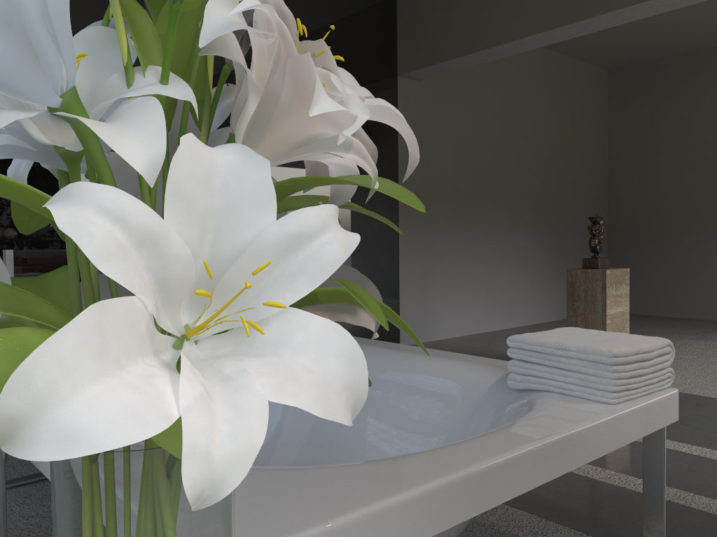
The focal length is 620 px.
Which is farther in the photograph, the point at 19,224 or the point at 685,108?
the point at 685,108

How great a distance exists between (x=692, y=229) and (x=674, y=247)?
277 millimetres

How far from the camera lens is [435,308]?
222 inches

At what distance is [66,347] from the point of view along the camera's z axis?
283 mm

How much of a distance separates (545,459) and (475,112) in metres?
5.18

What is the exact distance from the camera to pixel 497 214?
20.5 feet

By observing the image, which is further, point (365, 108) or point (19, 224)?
point (19, 224)

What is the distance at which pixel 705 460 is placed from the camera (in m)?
2.49

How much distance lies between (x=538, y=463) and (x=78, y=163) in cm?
101

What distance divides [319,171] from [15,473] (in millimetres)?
2385

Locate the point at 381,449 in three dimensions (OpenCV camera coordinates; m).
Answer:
(0.08, 0.61, 2.03)

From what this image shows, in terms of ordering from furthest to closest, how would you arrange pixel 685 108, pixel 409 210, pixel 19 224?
pixel 685 108 → pixel 409 210 → pixel 19 224

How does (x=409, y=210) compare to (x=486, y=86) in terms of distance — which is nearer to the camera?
(x=409, y=210)

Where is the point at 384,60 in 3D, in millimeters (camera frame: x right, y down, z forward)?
(213, -1684, 5174)

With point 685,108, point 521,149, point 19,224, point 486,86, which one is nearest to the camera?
point 19,224

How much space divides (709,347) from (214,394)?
222 inches

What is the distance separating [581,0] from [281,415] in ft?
10.8

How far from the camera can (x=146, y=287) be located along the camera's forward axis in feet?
1.11

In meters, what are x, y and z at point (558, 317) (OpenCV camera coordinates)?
(2.26, 0.62, 7.01)

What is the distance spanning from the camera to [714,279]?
22.4 feet

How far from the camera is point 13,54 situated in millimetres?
332

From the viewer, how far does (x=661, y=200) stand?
7.23 m

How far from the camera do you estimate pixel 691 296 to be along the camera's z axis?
23.0 feet
